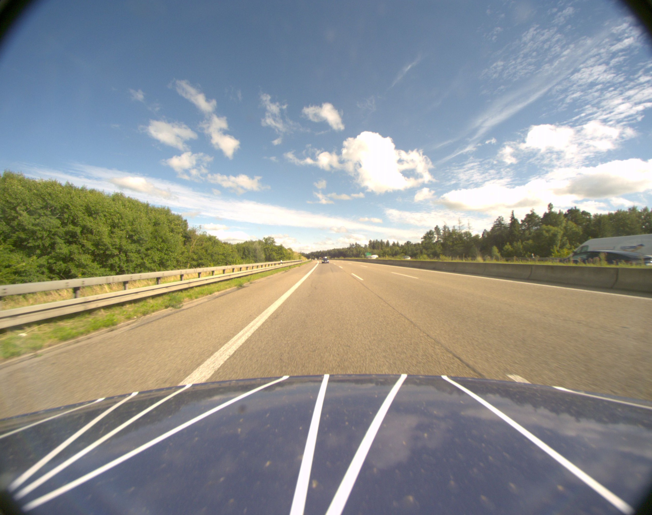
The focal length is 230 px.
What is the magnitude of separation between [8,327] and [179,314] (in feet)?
11.2

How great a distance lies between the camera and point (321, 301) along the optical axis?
8595 millimetres

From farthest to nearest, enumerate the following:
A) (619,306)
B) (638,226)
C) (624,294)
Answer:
(638,226) > (624,294) > (619,306)

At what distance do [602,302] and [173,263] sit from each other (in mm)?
34828

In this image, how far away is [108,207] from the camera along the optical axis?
2474 centimetres

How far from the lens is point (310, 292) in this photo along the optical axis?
10.9 meters

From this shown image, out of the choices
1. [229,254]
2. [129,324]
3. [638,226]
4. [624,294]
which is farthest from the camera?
[638,226]

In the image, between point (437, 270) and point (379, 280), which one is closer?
point (379, 280)

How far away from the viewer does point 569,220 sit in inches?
2870

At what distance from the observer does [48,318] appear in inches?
184

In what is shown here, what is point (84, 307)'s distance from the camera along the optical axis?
529 cm

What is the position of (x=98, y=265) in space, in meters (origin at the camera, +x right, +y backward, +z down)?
(-21.40, -21.44, 0.48)

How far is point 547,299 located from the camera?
762 cm

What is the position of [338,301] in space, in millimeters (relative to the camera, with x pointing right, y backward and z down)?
(406, -8610, 1540)

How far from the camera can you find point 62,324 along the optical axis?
206 inches

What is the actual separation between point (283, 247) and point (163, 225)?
38255 millimetres

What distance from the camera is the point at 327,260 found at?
6078 centimetres

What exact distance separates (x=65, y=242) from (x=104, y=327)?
76.5 ft

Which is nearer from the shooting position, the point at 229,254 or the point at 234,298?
the point at 234,298

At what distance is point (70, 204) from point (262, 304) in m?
24.6

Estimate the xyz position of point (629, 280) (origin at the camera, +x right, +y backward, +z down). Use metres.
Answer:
(10.75, -8.15, 0.73)

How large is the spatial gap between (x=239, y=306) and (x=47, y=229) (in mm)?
22458

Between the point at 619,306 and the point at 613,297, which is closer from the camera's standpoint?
the point at 619,306
